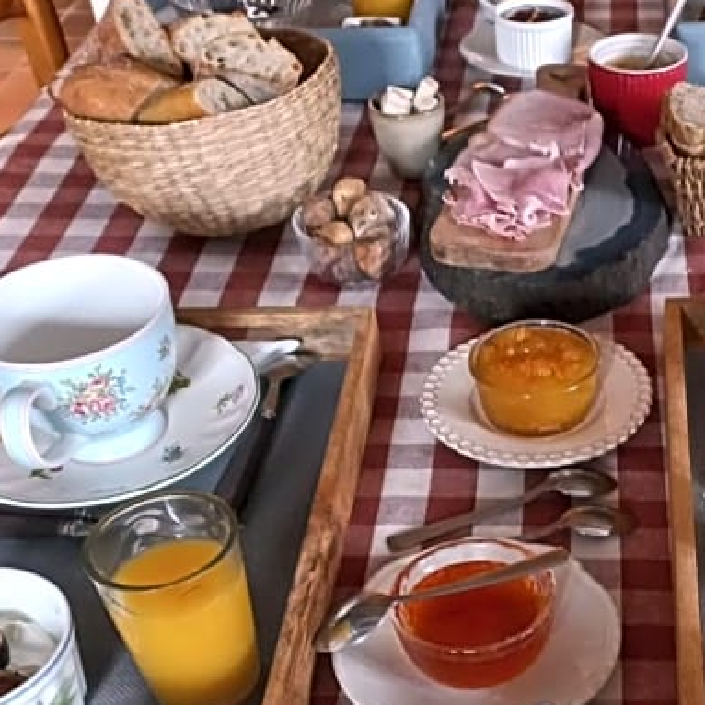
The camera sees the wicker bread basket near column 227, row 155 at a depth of 112 centimeters.
